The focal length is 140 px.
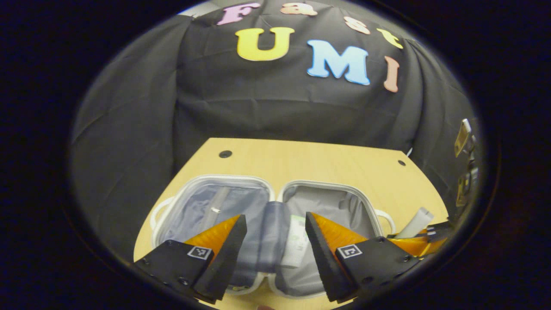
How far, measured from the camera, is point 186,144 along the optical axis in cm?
99.1

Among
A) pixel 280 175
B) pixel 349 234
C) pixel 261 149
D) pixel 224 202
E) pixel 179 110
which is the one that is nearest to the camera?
pixel 349 234

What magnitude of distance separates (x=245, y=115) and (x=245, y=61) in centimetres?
40.9

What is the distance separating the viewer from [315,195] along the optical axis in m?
0.329

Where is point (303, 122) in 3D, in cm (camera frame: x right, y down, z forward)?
(17.5, -24.8, 81.1)

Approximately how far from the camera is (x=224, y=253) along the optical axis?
68 millimetres

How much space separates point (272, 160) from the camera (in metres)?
0.527

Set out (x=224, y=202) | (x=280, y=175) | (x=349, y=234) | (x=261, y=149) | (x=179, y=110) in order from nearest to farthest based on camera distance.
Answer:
(x=349, y=234) < (x=224, y=202) < (x=280, y=175) < (x=261, y=149) < (x=179, y=110)

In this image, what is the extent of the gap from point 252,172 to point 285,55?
2.502ft

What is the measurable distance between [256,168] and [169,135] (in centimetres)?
84.9

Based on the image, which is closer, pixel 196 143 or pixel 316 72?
pixel 316 72

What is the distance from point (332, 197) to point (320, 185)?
0.051 meters

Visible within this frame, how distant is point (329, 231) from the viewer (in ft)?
0.321

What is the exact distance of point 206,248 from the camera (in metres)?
0.066

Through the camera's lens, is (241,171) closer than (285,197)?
No

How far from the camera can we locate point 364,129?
2.557 ft

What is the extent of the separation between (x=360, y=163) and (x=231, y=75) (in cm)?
91.2

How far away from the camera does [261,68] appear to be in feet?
2.156

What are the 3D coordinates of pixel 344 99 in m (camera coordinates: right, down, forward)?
(0.425, -0.406, 0.699)

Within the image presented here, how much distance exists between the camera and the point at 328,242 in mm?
82

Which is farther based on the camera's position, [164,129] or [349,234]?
[164,129]

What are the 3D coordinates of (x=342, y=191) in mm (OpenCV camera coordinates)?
(171, 100, 315)

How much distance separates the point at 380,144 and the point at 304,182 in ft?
2.901
